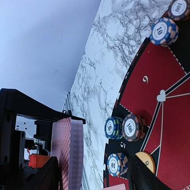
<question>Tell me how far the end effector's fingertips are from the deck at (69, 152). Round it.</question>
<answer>From the end effector fingertips to the deck at (69, 152) it is 0.02 m.</answer>
